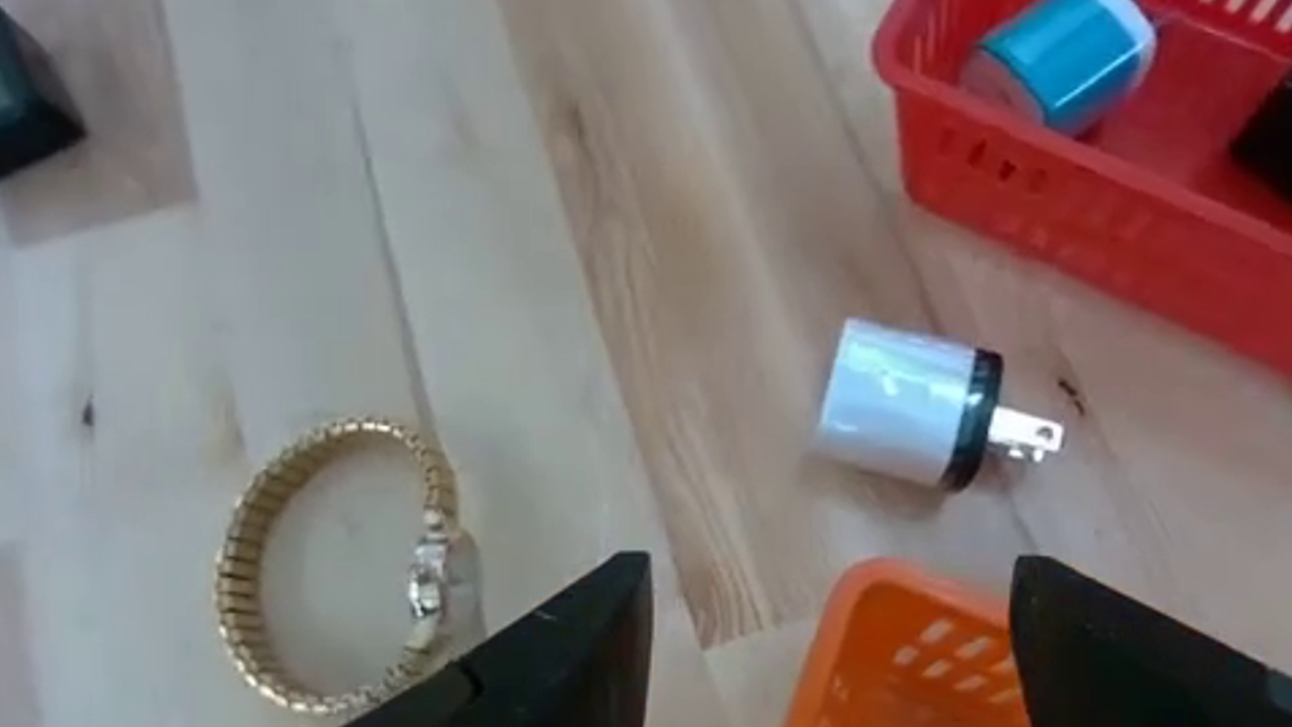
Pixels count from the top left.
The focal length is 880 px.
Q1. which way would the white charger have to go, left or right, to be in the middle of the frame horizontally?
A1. Left

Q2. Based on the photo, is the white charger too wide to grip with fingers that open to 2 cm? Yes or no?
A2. Yes

